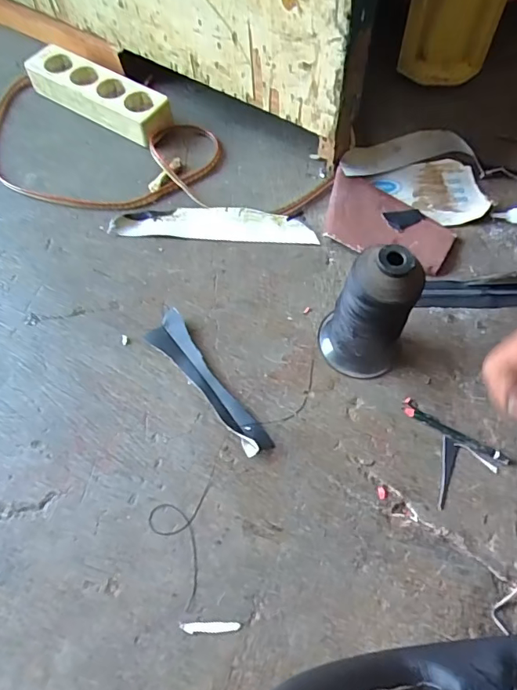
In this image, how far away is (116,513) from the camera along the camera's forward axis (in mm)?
395

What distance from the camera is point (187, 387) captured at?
0.443 metres

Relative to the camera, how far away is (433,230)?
525 millimetres

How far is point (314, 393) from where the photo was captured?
0.443 m

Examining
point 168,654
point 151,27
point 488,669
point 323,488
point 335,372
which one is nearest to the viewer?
point 488,669

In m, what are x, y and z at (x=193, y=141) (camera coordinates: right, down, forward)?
(-0.081, -0.251, 0.579)

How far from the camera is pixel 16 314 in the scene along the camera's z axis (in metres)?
0.478

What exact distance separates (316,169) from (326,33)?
0.164 metres

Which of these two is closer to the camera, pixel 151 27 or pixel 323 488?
pixel 323 488

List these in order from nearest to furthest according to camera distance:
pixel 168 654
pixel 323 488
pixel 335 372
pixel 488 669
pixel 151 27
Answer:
pixel 488 669 < pixel 168 654 < pixel 323 488 < pixel 335 372 < pixel 151 27

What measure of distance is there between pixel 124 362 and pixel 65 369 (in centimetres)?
5.7

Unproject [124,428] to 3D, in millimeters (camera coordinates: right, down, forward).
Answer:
(-122, 76, 428)

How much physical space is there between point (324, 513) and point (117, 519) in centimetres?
17.4

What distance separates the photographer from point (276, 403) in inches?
17.23

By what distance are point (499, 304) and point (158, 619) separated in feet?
1.422

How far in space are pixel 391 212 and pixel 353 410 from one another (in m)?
0.235

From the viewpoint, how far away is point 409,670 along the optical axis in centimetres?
31.3

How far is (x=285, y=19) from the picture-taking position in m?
0.428

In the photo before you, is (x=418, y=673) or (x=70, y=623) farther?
(x=70, y=623)

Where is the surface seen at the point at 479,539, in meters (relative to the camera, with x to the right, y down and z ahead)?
(0.185, 0.163, 0.391)

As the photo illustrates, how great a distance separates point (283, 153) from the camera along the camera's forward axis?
58.3cm

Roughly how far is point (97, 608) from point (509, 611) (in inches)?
12.74
